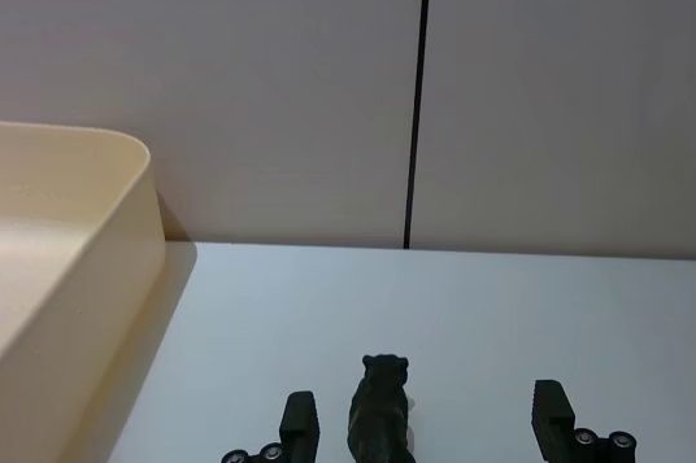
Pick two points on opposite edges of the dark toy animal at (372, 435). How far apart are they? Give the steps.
True size ≈ 2.5 cm
Endpoints: (346, 437), (407, 433)
Size in pixels = √((407 − 346)² + (437 − 433)²) = 61 px
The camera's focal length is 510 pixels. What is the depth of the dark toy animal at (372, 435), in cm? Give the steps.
Depth = focal length × true size / size in pixels = 510 × 2.5 / 61 = 20.9 cm
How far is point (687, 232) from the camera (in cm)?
40.8
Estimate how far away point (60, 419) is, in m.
0.235
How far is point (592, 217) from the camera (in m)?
0.393
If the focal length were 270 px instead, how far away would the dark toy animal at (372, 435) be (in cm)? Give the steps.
Depth = focal length × true size / size in pixels = 270 × 2.5 / 61 = 11.1 cm
